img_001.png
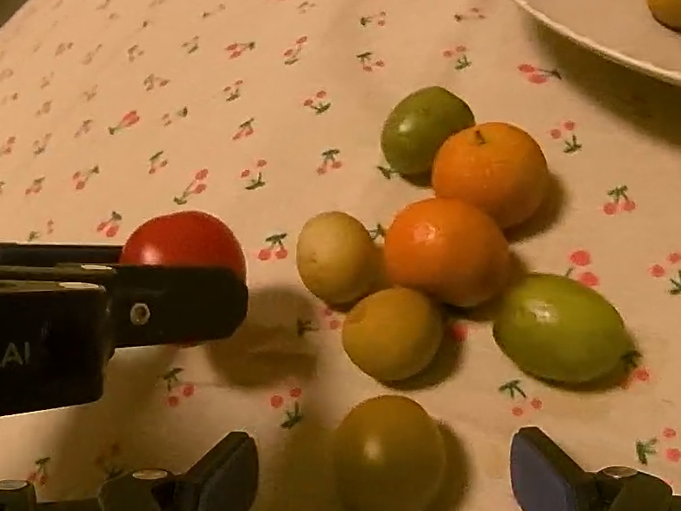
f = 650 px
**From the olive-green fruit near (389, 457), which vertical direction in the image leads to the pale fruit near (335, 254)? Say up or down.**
Up

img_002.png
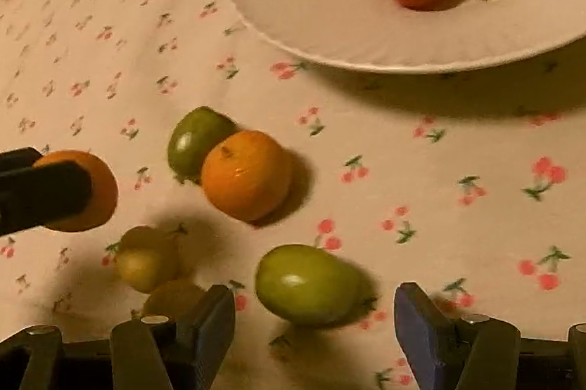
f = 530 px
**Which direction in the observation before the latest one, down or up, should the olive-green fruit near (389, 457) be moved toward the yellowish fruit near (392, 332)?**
Up

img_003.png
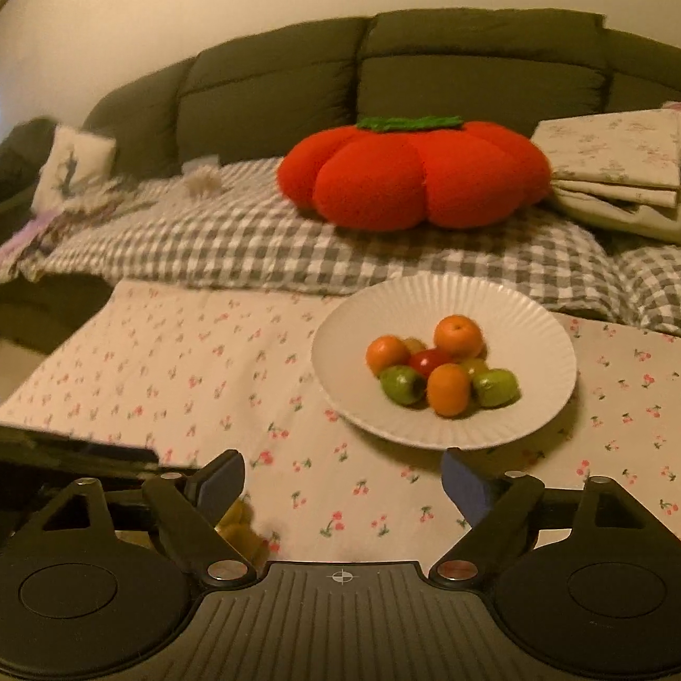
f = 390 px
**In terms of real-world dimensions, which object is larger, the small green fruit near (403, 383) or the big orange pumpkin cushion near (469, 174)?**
The big orange pumpkin cushion

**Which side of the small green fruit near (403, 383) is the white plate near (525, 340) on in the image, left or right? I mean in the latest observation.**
Right

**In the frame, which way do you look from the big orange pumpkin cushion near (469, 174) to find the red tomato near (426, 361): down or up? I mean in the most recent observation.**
Down

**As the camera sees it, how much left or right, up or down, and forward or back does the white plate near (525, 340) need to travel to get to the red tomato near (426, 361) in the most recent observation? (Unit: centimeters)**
9 cm to the left, 2 cm down, 2 cm back

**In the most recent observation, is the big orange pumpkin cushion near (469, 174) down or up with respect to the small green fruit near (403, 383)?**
Up

